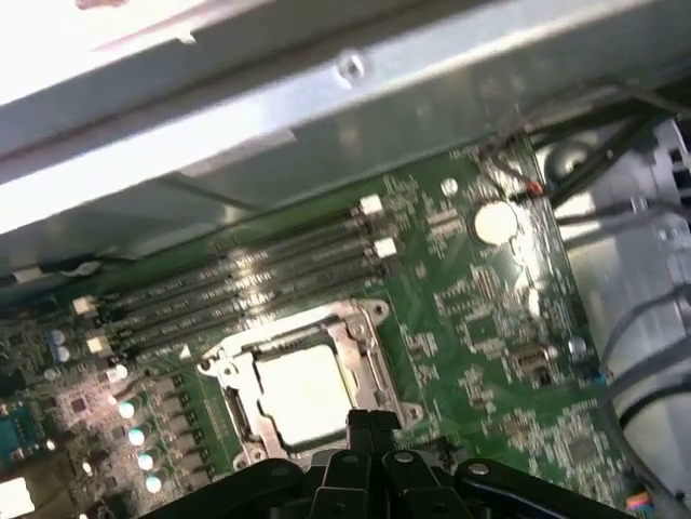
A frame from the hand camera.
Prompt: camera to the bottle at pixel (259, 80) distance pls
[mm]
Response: bottle not found

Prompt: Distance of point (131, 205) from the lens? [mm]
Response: 131mm

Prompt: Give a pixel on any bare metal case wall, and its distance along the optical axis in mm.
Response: (324, 108), 65mm

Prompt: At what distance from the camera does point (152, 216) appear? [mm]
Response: 154mm

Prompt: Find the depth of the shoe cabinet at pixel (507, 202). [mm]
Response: can't see any shoe cabinet

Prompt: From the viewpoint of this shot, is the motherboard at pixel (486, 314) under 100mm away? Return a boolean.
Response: false

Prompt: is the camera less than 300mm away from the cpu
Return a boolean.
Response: true

